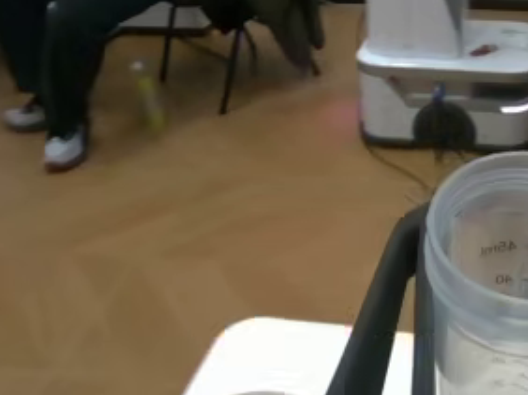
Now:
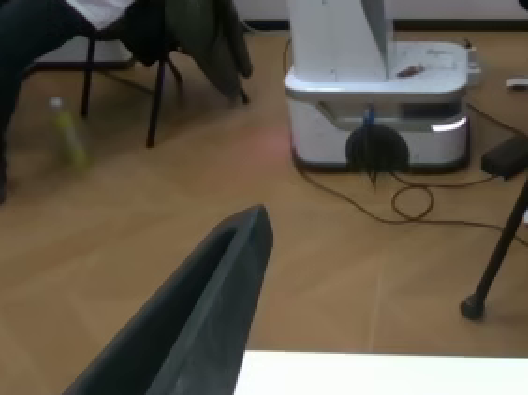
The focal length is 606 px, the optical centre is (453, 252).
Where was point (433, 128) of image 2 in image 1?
[502, 109]
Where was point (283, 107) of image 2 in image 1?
[354, 80]
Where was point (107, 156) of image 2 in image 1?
[182, 120]
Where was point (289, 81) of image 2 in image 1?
[361, 55]
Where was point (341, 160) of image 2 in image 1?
[408, 136]
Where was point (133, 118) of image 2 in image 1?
[209, 85]
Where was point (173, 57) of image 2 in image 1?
[249, 26]
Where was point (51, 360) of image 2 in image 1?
[124, 314]
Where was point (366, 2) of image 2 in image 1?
out of view
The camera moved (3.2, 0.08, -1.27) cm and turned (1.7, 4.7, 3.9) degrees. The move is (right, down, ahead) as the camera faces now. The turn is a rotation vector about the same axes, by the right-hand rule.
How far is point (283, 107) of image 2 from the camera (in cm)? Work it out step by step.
In image 1: (354, 80)
Lens distortion: small
Without the rotation = (354, 80) rotated by (-1.7, -4.7, -3.9) degrees = (292, 105)
Shift in x = 292 - 283 = 9 px, too small to triangulate
Depth ≈ 235.7 cm
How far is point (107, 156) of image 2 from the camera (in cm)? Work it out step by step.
In image 1: (182, 120)
Lens distortion: small
Without the rotation = (182, 120) rotated by (-1.7, -4.7, -3.9) degrees = (114, 155)
Shift in x = 114 - 107 = 7 px, too small to triangulate
Depth ≈ 207.2 cm
